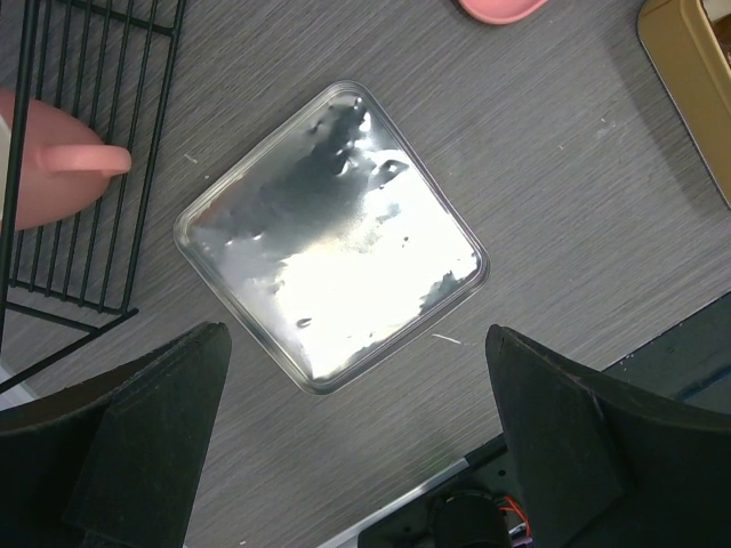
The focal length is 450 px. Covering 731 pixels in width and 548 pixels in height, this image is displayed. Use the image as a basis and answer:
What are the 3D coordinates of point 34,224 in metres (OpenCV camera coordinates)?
(-0.202, -0.032, 0.270)

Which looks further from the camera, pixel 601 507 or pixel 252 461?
pixel 252 461

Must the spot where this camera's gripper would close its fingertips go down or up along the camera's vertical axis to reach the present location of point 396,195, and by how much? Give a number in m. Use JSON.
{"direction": "up", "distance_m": 0.079}

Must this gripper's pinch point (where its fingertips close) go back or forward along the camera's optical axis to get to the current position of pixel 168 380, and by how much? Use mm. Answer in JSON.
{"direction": "back", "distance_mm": 47}

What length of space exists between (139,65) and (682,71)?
1.216 feet

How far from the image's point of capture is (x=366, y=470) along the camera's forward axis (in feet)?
1.30

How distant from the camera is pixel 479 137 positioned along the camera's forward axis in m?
0.33

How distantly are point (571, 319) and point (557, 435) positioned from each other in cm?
29.1

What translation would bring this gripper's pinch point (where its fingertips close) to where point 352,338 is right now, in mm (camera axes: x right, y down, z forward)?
(-8, 32, 217)

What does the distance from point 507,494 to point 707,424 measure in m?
0.38

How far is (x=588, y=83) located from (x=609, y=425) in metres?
0.31

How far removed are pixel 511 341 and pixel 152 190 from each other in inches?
12.14

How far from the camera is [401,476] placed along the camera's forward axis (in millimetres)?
397

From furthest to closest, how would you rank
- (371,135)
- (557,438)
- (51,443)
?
1. (371,135)
2. (557,438)
3. (51,443)

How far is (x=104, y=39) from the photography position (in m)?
0.31

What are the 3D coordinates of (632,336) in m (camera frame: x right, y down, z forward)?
(0.216, 0.049, 0.362)

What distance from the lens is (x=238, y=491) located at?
0.40 m

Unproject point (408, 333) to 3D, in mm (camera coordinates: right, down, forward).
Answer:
(34, 47, 365)

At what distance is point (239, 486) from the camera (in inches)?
15.85

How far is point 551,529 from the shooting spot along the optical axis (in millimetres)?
100

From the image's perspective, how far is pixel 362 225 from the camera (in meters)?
0.34

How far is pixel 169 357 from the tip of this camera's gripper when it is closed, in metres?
0.06

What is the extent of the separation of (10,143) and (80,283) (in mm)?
177

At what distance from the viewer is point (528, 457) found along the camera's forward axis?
11.3cm

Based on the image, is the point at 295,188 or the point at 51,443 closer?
the point at 51,443

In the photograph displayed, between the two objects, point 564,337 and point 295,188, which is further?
point 564,337

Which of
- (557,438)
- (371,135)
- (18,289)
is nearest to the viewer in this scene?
(557,438)
